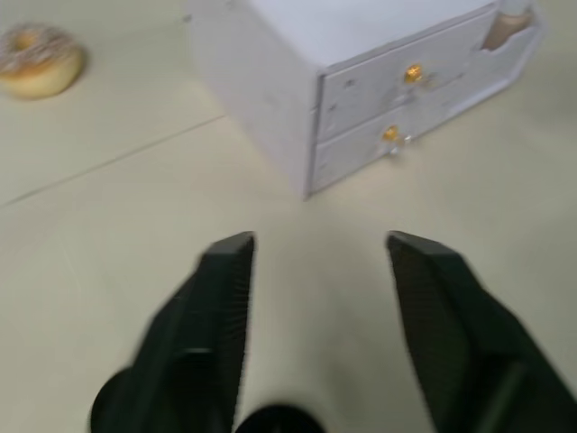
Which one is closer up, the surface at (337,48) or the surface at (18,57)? The surface at (337,48).
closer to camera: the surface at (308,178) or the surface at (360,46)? The surface at (360,46).
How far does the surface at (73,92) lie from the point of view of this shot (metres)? About 0.370 m.
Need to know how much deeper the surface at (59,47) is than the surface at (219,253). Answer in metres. About 0.286 m.
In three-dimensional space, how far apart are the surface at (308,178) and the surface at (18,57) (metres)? About 0.321 m.
